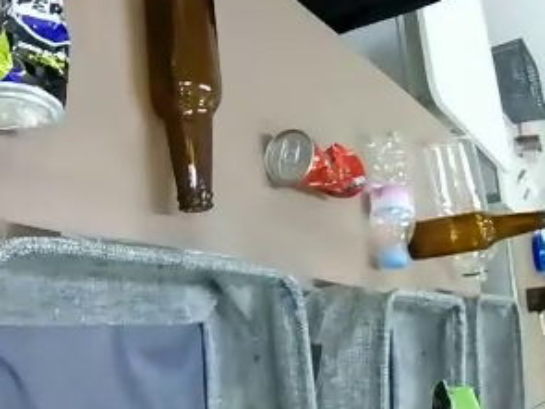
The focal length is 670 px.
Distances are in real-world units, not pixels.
the spot at pixel (200, 160) → the spot at pixel (209, 163) length: 9 mm
the spot at pixel (453, 317)/the spot at pixel (209, 163) closer to camera: the spot at pixel (209, 163)
range the spot at pixel (492, 313) to the spot at pixel (453, 317): 372 mm
